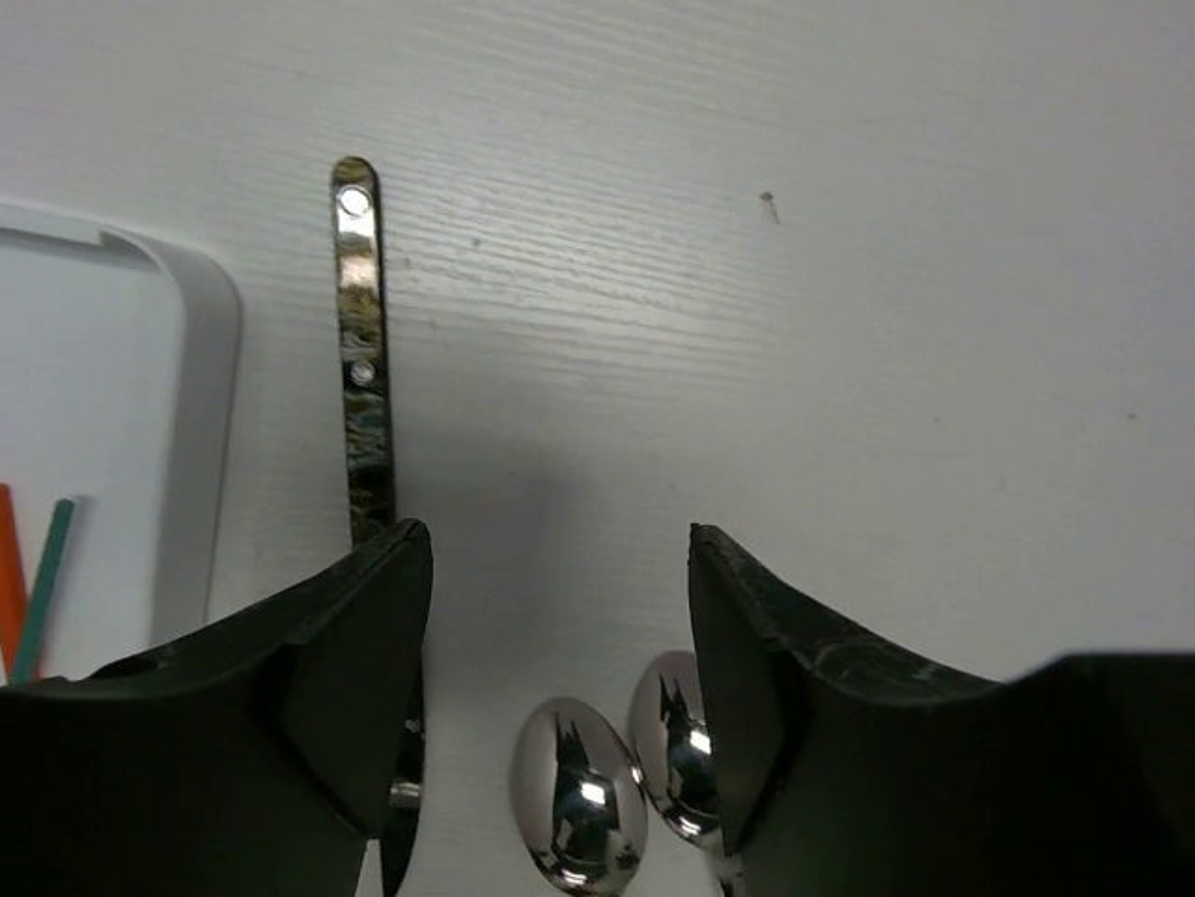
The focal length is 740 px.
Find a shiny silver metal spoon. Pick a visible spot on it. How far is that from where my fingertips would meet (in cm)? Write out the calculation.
Where the fingertips would meet: pixel (556, 538), depth ~ 14.9 cm
Shiny silver metal spoon: pixel (579, 802), depth ~ 23.7 cm
Forward = object depth - fingertip depth = 23.7 - 14.9 = 8.8 cm
Right of the fingertips ~ 0.4 cm
Down from the fingertips ~ 9.6 cm
Total distance = sqrt(forward**2 + right**2 + down**2) = sqrt(8.8**2 + 0.4**2 + 9.6**2) = 13.0 cm
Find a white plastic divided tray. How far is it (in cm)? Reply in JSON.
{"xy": [118, 318], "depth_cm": 19.9}
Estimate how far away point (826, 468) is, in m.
0.237
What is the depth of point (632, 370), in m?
0.223
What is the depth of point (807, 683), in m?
0.069
